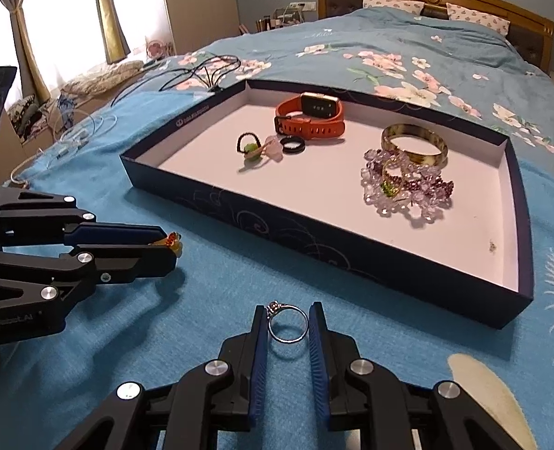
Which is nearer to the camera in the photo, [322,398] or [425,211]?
[322,398]

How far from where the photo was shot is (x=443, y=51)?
3.086 feet

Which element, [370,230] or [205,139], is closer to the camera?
[370,230]

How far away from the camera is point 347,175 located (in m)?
0.21

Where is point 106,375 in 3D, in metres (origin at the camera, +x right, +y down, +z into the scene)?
(-0.092, 0.078, 0.118)

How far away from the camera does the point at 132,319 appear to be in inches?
5.60

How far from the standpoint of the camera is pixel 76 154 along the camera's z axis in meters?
0.30

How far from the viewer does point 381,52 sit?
66.8cm

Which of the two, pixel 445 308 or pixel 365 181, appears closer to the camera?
pixel 445 308

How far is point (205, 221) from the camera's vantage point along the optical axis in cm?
19.1

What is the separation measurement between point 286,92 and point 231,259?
219 millimetres

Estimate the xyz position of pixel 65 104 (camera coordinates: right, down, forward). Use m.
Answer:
(-1.493, -0.876, 1.493)

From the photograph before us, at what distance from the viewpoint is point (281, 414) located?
103 mm

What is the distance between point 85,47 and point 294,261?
2.69m

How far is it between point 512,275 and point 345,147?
0.17 meters

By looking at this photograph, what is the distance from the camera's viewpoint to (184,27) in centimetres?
197.6

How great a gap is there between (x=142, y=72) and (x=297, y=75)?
78.47 inches
